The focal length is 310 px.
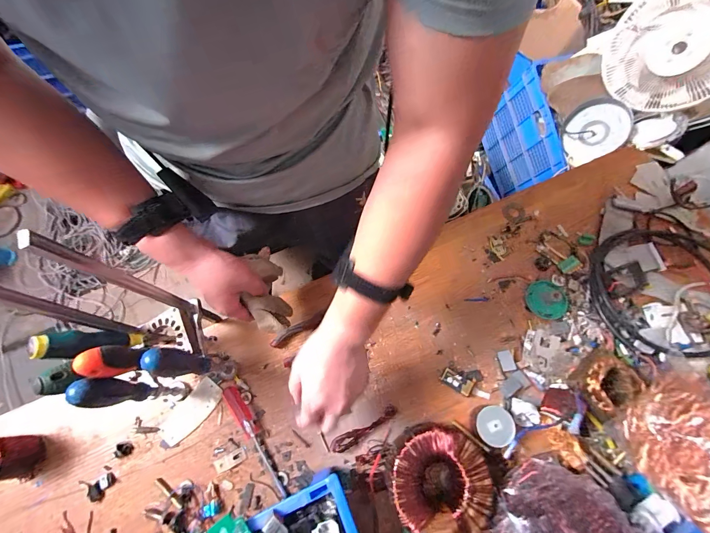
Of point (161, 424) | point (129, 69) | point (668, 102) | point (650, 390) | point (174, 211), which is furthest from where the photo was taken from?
point (668, 102)

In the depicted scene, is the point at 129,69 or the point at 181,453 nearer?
the point at 129,69

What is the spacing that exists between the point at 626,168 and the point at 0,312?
7.585 feet

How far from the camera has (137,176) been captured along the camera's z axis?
13.45 inches

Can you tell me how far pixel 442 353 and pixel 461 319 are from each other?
70 mm

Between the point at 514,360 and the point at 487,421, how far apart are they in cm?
11.4

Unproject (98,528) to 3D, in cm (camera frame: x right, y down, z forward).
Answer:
(-35.1, 35.8, 41.9)

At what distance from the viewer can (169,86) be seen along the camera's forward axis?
21.4 centimetres

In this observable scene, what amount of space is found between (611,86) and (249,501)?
1407mm

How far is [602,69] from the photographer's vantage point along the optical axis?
0.97 m

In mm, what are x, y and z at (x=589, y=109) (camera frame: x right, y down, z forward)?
(769, -513, 1004)

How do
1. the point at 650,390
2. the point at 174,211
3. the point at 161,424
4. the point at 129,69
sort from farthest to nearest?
the point at 161,424
the point at 650,390
the point at 174,211
the point at 129,69

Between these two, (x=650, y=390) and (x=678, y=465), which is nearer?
(x=678, y=465)

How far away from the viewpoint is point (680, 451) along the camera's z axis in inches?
14.28

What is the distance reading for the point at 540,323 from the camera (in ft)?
1.72

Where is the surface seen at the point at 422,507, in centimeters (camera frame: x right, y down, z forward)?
(8.2, 29.5, 37.5)

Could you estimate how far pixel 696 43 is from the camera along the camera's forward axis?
768 mm

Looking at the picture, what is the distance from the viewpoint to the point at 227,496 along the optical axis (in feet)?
1.42

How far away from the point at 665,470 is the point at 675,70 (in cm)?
98.7

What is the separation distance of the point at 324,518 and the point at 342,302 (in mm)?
267

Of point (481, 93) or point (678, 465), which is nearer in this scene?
point (481, 93)

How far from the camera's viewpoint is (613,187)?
0.62 m

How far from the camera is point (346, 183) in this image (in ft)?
1.48
